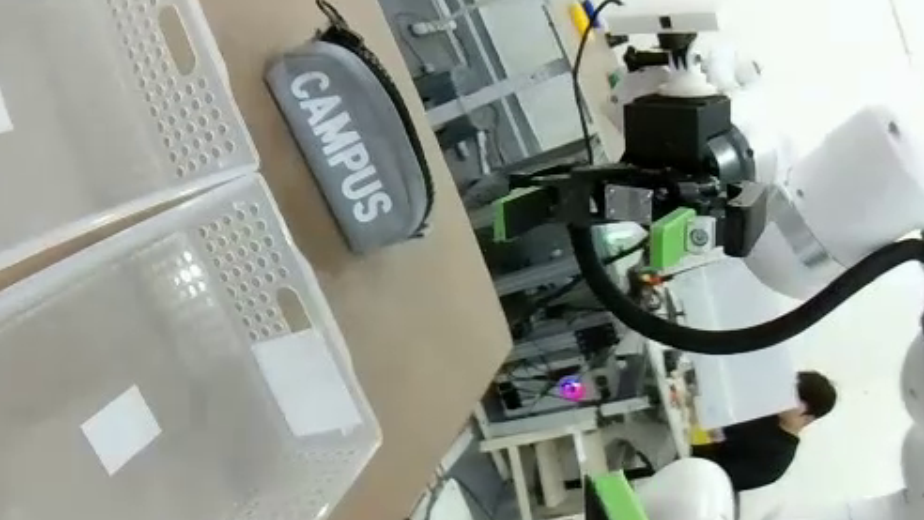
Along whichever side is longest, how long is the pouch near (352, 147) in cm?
around 20.8 centimetres

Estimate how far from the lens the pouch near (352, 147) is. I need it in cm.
around 61.6 centimetres

